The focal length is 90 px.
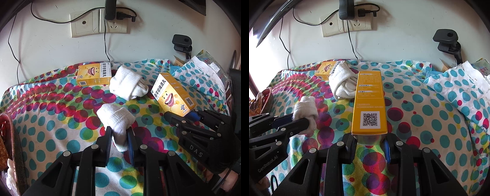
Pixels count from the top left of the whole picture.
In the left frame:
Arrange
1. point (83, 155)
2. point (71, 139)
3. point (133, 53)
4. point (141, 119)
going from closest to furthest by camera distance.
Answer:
1. point (83, 155)
2. point (71, 139)
3. point (141, 119)
4. point (133, 53)

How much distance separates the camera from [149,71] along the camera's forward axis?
0.29m

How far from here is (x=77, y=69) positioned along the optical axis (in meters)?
0.27

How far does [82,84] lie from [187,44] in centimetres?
37.2

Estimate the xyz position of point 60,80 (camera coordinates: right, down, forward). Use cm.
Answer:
(-16.3, -6.6, 21.6)

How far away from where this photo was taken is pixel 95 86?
0.740 ft

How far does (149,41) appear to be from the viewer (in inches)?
10.42

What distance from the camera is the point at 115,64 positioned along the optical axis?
29.0 centimetres

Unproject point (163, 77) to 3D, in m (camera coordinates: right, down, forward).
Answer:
(0.078, -0.046, 0.144)

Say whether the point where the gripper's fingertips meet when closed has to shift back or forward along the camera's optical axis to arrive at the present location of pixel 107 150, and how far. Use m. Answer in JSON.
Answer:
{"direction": "back", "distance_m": 0.055}

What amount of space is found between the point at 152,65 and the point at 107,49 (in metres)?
0.18

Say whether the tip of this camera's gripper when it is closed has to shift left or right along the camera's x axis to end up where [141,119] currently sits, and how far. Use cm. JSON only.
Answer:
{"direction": "right", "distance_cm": 4.4}

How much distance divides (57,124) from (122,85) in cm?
15.2

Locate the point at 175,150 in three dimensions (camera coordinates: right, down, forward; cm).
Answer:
(10.1, 8.2, 12.7)

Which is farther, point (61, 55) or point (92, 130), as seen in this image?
point (61, 55)

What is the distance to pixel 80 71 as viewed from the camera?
0.679ft

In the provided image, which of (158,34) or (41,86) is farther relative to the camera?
(158,34)

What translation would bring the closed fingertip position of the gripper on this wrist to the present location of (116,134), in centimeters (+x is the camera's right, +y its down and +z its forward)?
(-0.2, 0.0, -2.9)

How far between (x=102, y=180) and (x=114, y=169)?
26 mm

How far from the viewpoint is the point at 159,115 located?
17.7 cm

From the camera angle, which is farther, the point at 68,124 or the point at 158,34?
the point at 158,34

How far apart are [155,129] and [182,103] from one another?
0.07m

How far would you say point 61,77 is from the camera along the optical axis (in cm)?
25.5

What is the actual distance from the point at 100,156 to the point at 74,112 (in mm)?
133

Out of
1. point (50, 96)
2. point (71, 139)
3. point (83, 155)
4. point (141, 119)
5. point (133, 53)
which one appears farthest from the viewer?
point (133, 53)

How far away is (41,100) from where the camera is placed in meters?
0.19

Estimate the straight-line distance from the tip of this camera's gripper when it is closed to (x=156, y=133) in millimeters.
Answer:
73
